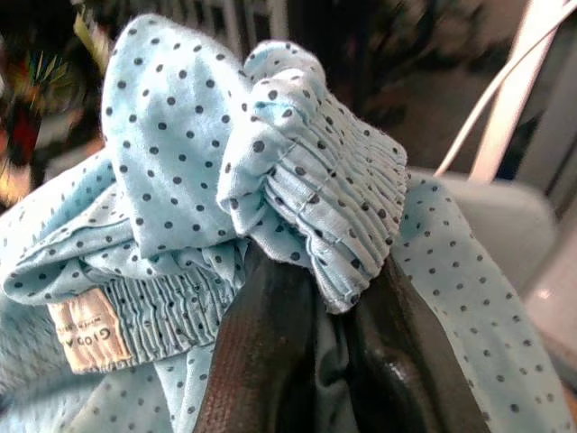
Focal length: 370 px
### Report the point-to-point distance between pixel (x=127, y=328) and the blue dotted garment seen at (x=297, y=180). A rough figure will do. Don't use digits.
seven centimetres

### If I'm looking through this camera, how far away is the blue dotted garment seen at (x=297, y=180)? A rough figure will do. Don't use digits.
six centimetres

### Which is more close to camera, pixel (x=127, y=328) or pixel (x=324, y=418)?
pixel (x=324, y=418)

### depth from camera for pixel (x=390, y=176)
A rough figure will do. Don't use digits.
eight centimetres

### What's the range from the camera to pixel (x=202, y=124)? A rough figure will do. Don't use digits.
eight centimetres

